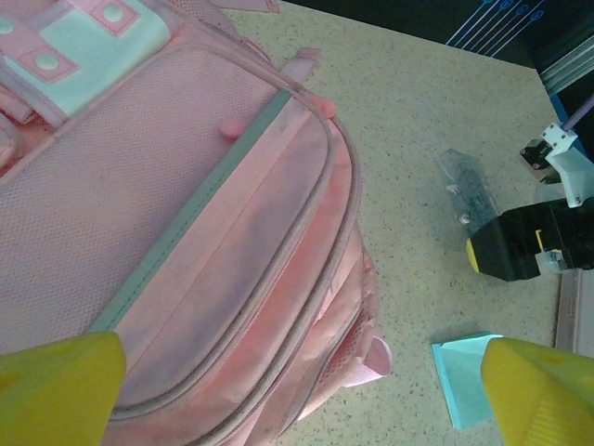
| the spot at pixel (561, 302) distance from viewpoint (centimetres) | 46 |
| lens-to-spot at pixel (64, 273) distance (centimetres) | 17 |
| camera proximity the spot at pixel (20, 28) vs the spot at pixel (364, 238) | spot at pixel (20, 28) |
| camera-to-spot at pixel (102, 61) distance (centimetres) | 23 |
